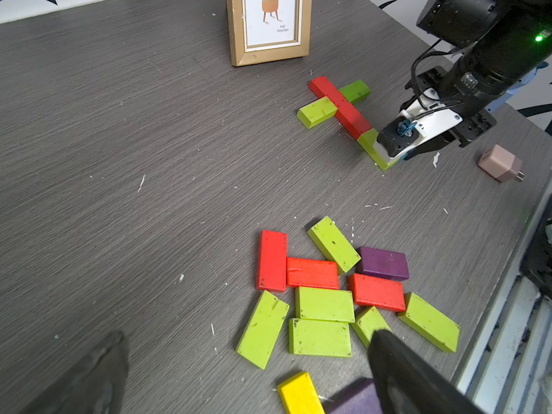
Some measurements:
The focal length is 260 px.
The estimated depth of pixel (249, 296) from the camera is 0.279 m.
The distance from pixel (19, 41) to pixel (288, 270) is 0.490 m.
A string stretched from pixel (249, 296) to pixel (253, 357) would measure 0.054 m.
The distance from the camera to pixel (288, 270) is 0.287 m.
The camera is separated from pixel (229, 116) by 0.377 m.
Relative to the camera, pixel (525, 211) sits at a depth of 0.456 m.
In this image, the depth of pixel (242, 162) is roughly 0.349 m.
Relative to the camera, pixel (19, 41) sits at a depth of 0.337 m.
